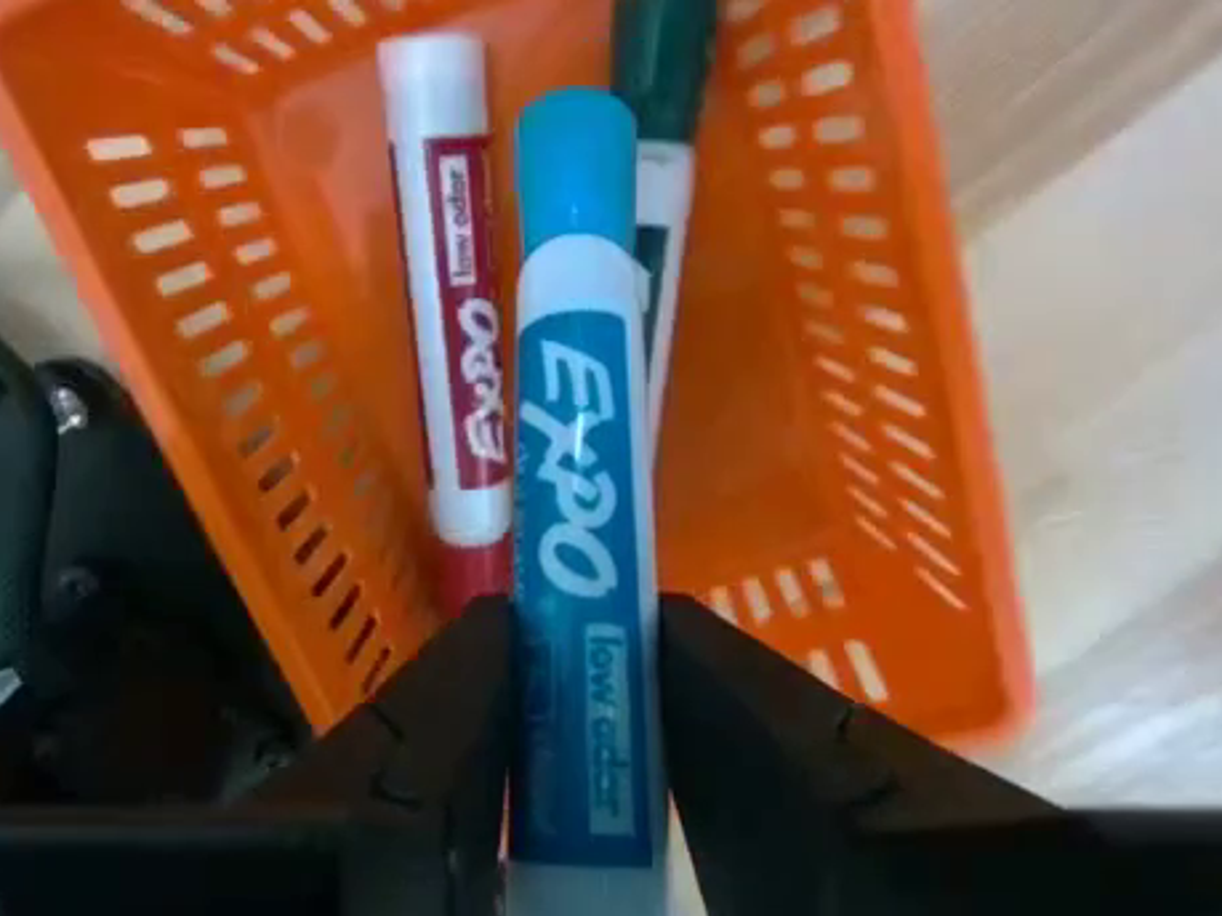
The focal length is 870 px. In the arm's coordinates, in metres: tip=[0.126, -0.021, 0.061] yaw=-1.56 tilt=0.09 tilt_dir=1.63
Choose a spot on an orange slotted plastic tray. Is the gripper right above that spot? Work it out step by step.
Orange slotted plastic tray: pixel (863, 347)
Where the gripper would land: (588, 638)
Error right in the picture ≈ 0.044 m
Error up in the picture ≈ 0.028 m
Picture right, in the arm's axes = (cos(yaw), sin(yaw)) = (cos(-1.56), sin(-1.56)) = (0.011, -1.000)
Picture up, in the arm's axes = (-sin(yaw), cos(yaw)) = (1.000, 0.011)
Move = error right × picture right + error up × picture up = 0.044 × (0.011, -1.000) + 0.028 × (1.000, 0.011) = (0.028, -0.044) m
Target = tip + move = (0.126, -0.021) + (0.028, -0.044) = (0.154, -0.065) m
Length of the move = √(0.028² + (-0.044)²) = 0.052 m
Lined up (within 0.02 m)? 0.052 ≥ 0.02, so no
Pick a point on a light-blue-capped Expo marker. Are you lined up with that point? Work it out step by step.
Light-blue-capped Expo marker: pixel (573, 507)
Where the gripper would land: (588, 638)
Error right in the picture ≈ -0.002 m
Error up in the picture ≈ 0.022 m
Picture right, in the arm's axes = (cos(yaw), sin(yaw)) = (cos(-1.56), sin(-1.56)) = (0.011, -1.000)
Picture up, in the arm's axes = (-sin(yaw), cos(yaw)) = (1.000, 0.011)
Move = error right × picture right + error up × picture up = -0.002 × (0.011, -1.000) + 0.022 × (1.000, 0.011) = (0.022, 0.002) m
Target = tip + move = (0.126, -0.021) + (0.022, 0.002) = (0.148, -0.019) m
Length of the move = √(0.022² + 0.002²) = 0.022 m
Lined up (within 0.02 m)? 0.022 ≥ 0.02, so no
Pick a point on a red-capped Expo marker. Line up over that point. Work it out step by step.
Red-capped Expo marker: pixel (445, 294)
Where the gripper would land: (588, 638)
Error right in the picture ≈ -0.027 m
Error up in the picture ≈ 0.035 m
Picture right, in the arm's axes = (cos(yaw), sin(yaw)) = (cos(-1.56), sin(-1.56)) = (0.011, -1.000)
Picture up, in the arm's axes = (-sin(yaw), cos(yaw)) = (1.000, 0.011)
Move = error right × picture right + error up × picture up = -0.027 × (0.011, -1.000) + 0.035 × (1.000, 0.011) = (0.035, 0.027) m
Target = tip + move = (0.126, -0.021) + (0.035, 0.027) = (0.161, 0.006) m
Length of the move = √(0.035² + 0.027²) = 0.044 m
Lined up before the move (within 0.02 m)? 0.044 ≥ 0.02, so no
